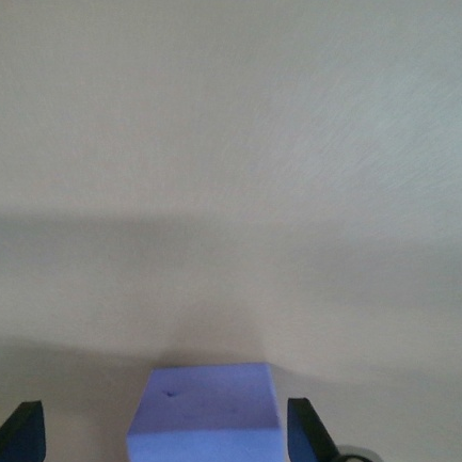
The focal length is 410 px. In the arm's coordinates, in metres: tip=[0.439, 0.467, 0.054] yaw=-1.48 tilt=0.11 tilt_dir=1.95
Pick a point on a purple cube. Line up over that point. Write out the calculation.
Purple cube: at (206, 431)
Spot straight below the gripper: (166, 406)
Error right in the image ≈ 0.017 m
Error up in the image ≈ -0.003 m
Image right, in the arm's axes = (cos(yaw), sin(yaw)) = (cos(-1.48), sin(-1.48)) = (0.091, -0.996)
Image up, in the arm's axes = (-sin(yaw), cos(yaw)) = (0.996, 0.091)
Move = error right · image right + error up · image up = 0.017 · (0.091, -0.996) + (-0.003) · (0.996, 0.091) = (-0.001, -0.017) m
New position = tip + move = (0.439, 0.467) + (-0.001, -0.017) = (0.438, 0.450) m
Distance to move = √((-0.001)² + (-0.017)²) = 0.017 m
Already lined up (within 0.02 m)? 0.017 < 0.02, so yes
